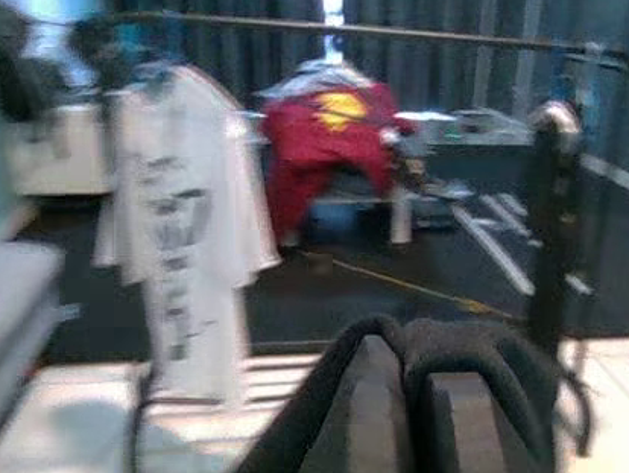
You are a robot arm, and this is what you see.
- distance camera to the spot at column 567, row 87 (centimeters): 109.2
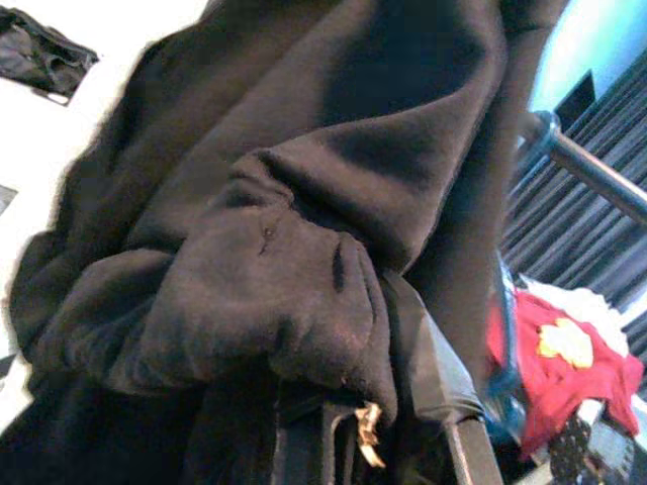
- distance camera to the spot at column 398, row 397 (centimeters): 6.6
